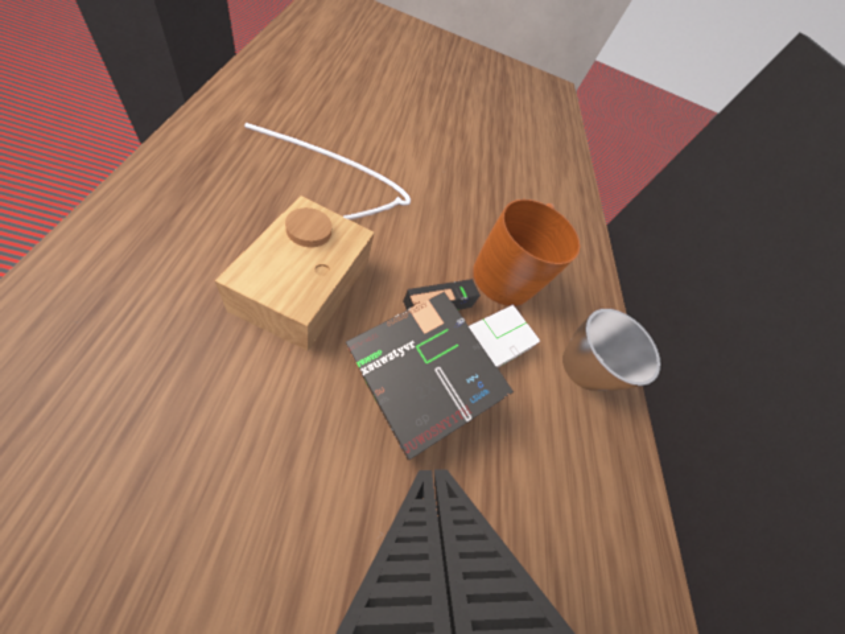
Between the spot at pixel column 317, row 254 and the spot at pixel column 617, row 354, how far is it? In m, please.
0.28 m.

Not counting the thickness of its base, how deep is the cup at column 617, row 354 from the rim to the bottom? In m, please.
0.05 m.

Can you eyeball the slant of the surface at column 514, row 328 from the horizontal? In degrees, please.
0 degrees.

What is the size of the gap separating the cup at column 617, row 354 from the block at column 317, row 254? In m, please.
0.19 m.

